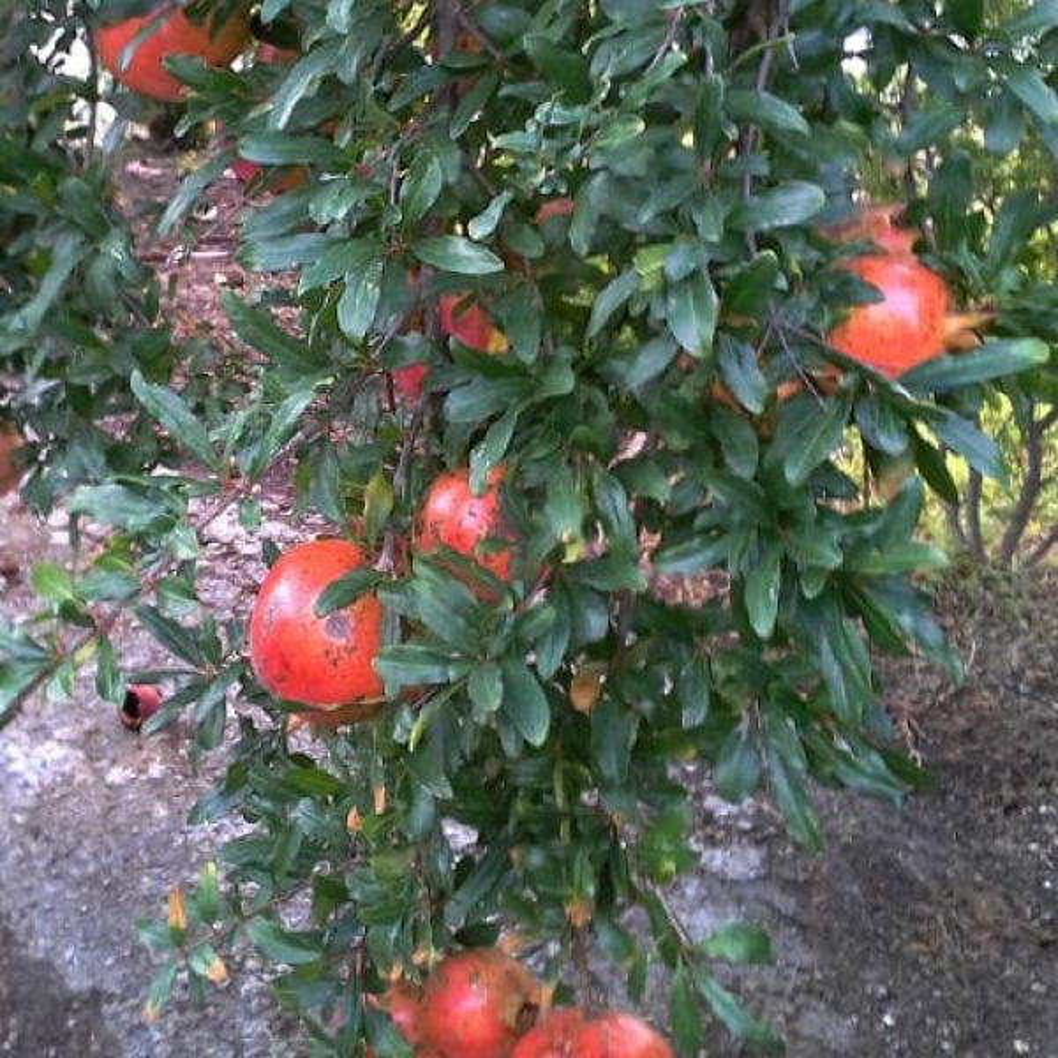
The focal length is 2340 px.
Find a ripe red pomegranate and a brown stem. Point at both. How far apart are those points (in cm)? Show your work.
Ripe red pomegranate: at (311, 637), depth ≈ 120.3 cm
Brown stem: at (974, 517), depth ≈ 278.6 cm
Offset in the image plane ≈ 64.7 cm
Depth offset = 278.6 - 120.3 = 158.3 cm
Total distance = √(offset in the image plane² + depth offset²) = √(64.7² + 158.3²) = 171.0 cm
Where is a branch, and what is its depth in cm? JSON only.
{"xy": [1027, 487], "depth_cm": 275.1}
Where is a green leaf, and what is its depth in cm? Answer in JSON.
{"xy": [977, 365], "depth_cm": 109.9}
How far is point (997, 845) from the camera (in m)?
2.433
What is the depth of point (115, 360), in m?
1.573
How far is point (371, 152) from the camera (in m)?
1.276
